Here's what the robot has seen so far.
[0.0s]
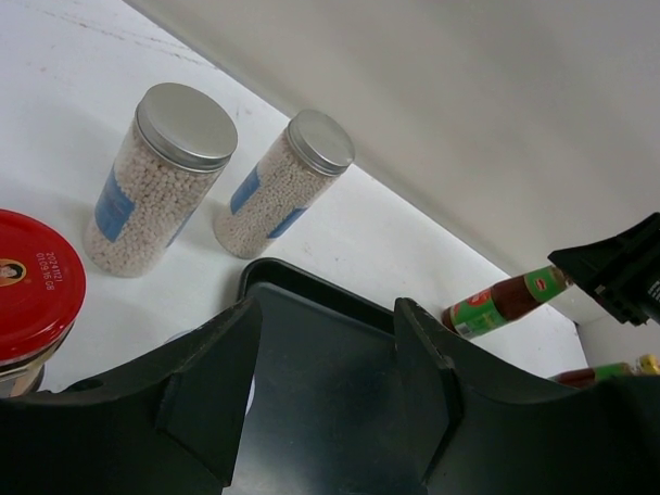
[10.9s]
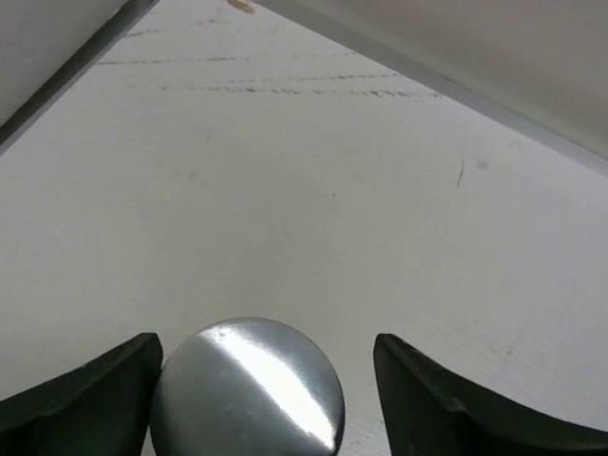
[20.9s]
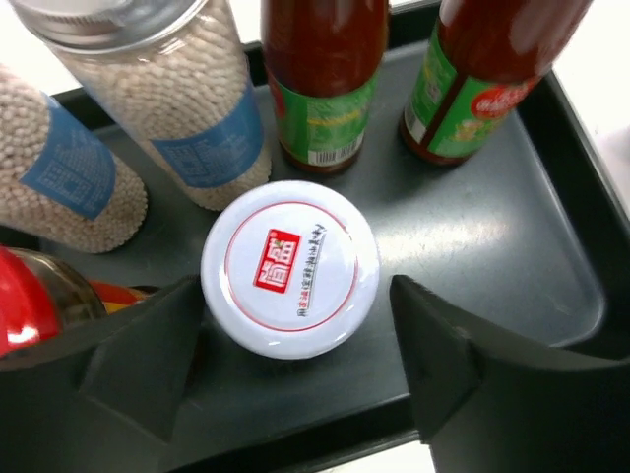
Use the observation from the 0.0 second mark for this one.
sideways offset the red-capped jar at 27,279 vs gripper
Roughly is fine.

left: 5 inches

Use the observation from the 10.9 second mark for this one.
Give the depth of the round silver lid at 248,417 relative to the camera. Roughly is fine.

5 inches

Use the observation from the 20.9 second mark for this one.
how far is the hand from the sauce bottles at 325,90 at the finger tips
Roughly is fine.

3 inches

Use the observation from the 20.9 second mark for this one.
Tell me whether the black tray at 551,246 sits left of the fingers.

no

